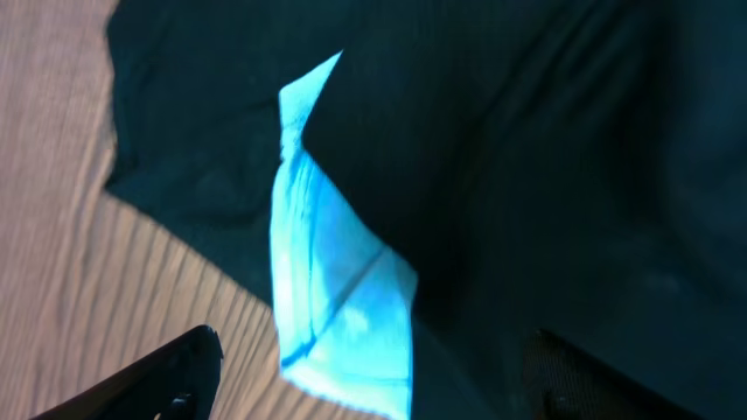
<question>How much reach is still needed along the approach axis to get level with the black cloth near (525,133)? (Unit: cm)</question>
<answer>6.8 centimetres</answer>
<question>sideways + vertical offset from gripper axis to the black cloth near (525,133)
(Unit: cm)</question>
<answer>5.8 centimetres to the right and 3.8 centimetres up</answer>
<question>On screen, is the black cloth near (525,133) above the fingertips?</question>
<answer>yes</answer>
